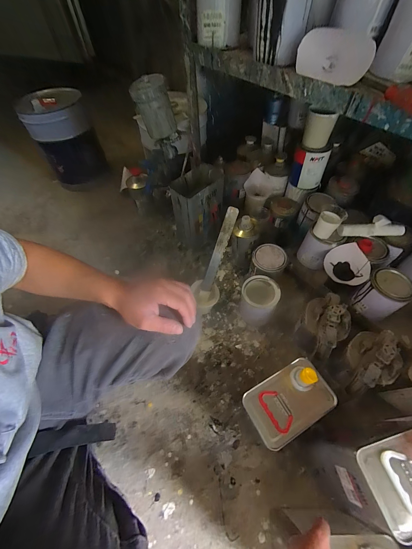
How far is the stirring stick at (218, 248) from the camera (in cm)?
70.7
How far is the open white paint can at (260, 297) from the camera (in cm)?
71.5
